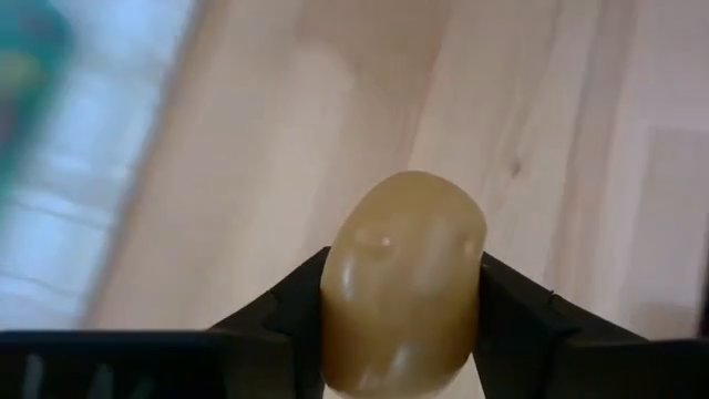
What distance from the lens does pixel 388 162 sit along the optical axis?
21.6cm

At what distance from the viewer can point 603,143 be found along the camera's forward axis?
0.723 ft

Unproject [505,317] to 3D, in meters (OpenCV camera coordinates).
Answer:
(0.027, 0.021, 0.066)

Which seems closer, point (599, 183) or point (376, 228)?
point (376, 228)

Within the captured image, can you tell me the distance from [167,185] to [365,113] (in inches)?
4.94

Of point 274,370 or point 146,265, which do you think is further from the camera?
point 146,265

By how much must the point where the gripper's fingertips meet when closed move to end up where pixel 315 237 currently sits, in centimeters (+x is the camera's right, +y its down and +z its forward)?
(-3.5, 0.1, 10.0)

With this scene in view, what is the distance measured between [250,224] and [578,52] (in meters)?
0.232

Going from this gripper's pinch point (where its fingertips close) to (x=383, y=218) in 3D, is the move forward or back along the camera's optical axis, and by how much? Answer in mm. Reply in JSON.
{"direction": "back", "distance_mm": 23}

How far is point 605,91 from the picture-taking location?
0.738 ft

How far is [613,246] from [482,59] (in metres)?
0.139

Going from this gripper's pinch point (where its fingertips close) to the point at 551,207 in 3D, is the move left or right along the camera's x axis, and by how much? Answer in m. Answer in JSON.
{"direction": "right", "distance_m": 0.106}

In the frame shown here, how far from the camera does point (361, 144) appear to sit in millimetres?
217

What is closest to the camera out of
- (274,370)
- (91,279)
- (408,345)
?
(274,370)

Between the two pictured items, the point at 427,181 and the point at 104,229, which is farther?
the point at 104,229

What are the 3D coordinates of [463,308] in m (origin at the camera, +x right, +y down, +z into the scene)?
(0.024, 0.024, 0.082)

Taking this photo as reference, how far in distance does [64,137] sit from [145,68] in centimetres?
6.3

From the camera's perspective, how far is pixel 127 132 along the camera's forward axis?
0.677 ft

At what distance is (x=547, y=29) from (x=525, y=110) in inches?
2.28

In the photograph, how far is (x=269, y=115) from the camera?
219 mm

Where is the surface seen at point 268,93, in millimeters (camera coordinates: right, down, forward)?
(-55, -68, 220)

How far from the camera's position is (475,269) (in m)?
0.086

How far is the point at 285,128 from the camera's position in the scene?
0.218 m

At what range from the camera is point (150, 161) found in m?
0.213

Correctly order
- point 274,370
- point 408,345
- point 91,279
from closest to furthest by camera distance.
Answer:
1. point 274,370
2. point 408,345
3. point 91,279

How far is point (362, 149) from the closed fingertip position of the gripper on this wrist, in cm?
11.9

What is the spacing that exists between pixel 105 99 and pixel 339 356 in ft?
0.719
